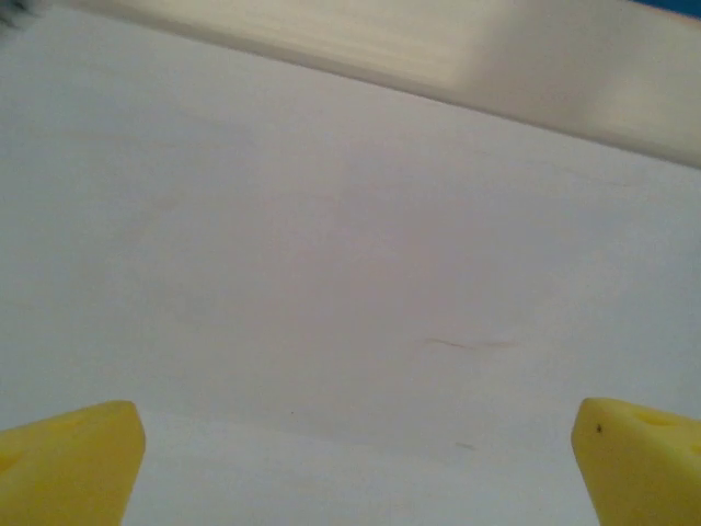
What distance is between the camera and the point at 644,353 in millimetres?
324

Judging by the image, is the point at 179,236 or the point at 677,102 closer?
the point at 179,236

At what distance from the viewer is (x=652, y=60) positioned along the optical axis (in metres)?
0.439

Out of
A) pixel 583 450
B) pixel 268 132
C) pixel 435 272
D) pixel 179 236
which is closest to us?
pixel 583 450

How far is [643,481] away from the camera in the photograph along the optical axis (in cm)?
7.6

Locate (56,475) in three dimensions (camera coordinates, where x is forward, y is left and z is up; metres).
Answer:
(0.068, 0.047, -0.034)

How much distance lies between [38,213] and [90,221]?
34mm

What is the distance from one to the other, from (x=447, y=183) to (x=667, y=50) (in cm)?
27.4

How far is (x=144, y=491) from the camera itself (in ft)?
0.698

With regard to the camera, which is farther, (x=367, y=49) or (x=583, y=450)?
(x=367, y=49)

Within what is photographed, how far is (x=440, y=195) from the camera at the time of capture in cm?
38.2

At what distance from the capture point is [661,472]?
0.072 meters

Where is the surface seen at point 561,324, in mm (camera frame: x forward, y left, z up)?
(325, -159, -49)

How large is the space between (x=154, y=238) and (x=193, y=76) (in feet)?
0.652

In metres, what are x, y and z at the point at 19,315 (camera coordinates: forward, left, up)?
(0.250, 0.195, -0.032)

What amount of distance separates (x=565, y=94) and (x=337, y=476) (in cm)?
46.0

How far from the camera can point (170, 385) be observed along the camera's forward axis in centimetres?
24.5

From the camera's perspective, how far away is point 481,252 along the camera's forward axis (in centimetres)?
35.2

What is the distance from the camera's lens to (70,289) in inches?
10.45

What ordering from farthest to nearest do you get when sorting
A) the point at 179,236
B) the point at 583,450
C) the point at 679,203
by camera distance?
the point at 679,203, the point at 179,236, the point at 583,450

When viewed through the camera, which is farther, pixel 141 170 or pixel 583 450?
pixel 141 170

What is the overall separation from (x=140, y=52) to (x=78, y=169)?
0.169 meters
